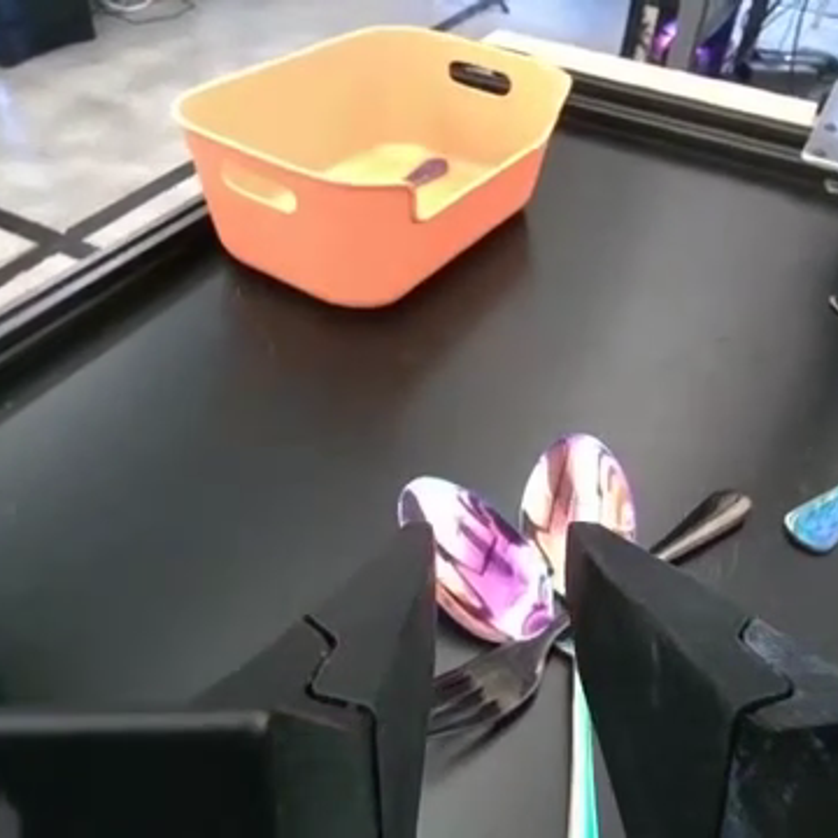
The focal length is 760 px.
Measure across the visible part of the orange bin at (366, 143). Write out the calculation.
Actual span ≈ 21.2 cm
Opposite edges: (215, 222), (564, 99)
Apparent span = √((564 - 215)² + (222 - 99)²) = 370 px
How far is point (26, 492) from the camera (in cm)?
29.5
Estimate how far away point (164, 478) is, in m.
0.30
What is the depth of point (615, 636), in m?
0.08
